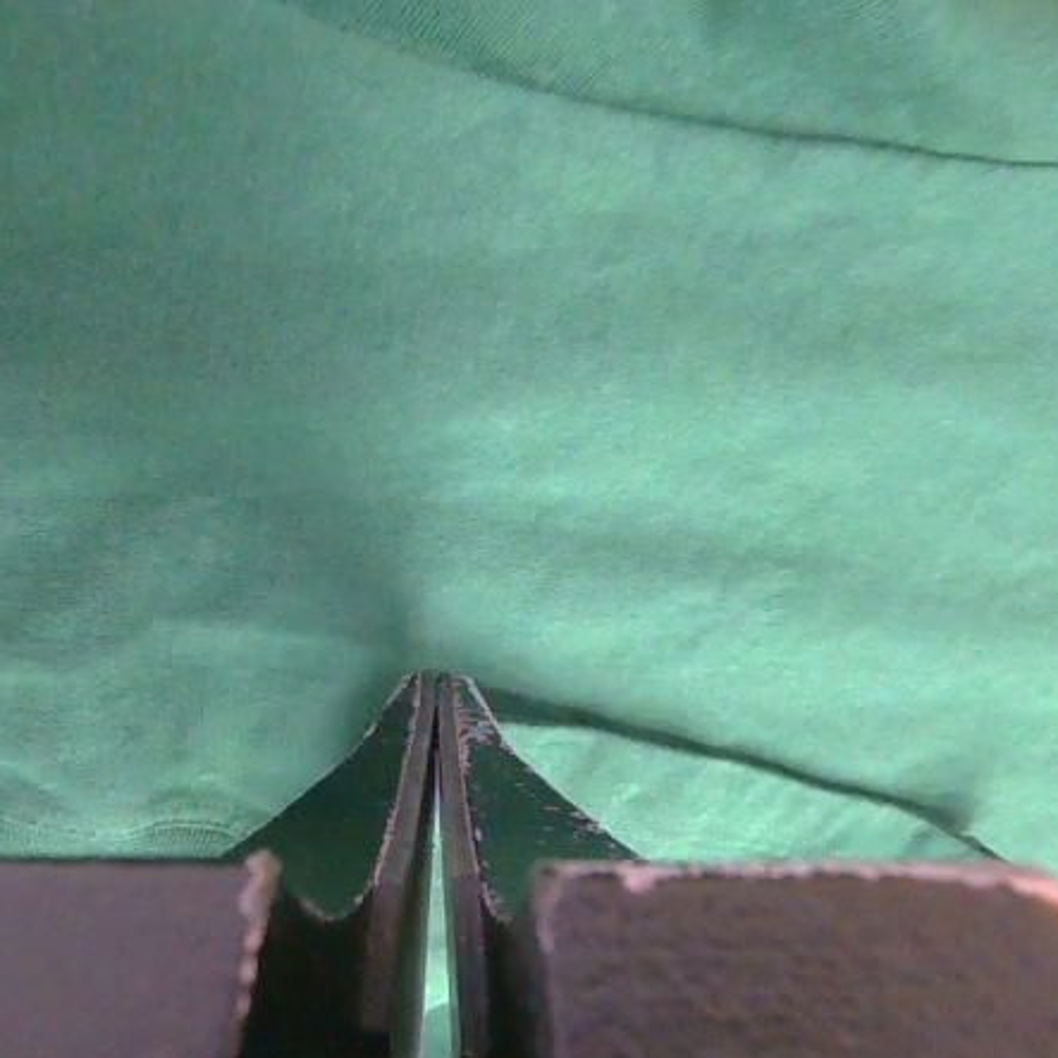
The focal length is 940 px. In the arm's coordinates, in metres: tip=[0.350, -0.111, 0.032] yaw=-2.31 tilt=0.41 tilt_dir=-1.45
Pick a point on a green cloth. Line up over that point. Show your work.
Green cloth: pixel (703, 376)
Where the gripper would land: (411, 639)
Gap right in the image ≈ 0.048 m
Gap up in the image ≈ 0.042 m
Image right, in the arm's axes = (cos(yaw), sin(yaw)) = (cos(-2.31), sin(-2.31)) = (-0.674, -0.739)
Image up, in the arm's axes = (-sin(yaw), cos(yaw)) = (0.739, -0.674)
Move = gap right × image right + gap up × image up = 0.048 × (-0.674, -0.739) + 0.042 × (0.739, -0.674) = (-0.001, -0.064) m
Target = tip + move = (0.350, -0.111) + (-0.001, -0.064) = (0.349, -0.175) m
Distance to move = √((-0.001)² + (-0.064)²) = 0.064 m
Lined up already (within 0.02 m)? 0.064 ≥ 0.02, so no
